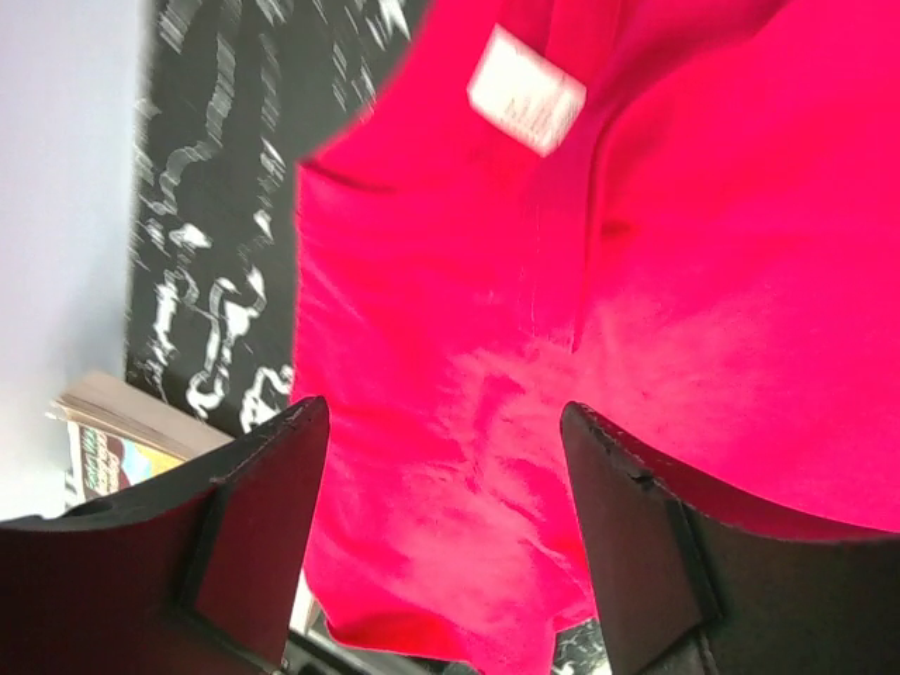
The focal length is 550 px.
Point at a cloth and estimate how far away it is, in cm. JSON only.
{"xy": [682, 273], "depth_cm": 20.9}
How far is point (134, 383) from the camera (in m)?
0.36
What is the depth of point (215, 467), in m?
0.10
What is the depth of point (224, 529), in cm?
8.7
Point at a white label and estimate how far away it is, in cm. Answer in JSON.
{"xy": [521, 92], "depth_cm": 19.8}
